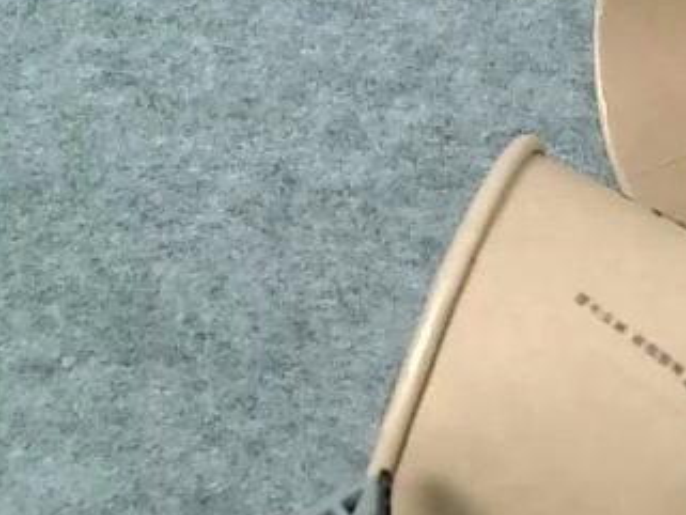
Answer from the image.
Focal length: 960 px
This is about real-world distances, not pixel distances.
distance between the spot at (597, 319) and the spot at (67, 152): 15.7 centimeters
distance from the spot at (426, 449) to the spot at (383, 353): 7.2 centimeters
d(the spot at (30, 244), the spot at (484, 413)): 13.7 centimeters
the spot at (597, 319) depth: 12.2 centimeters
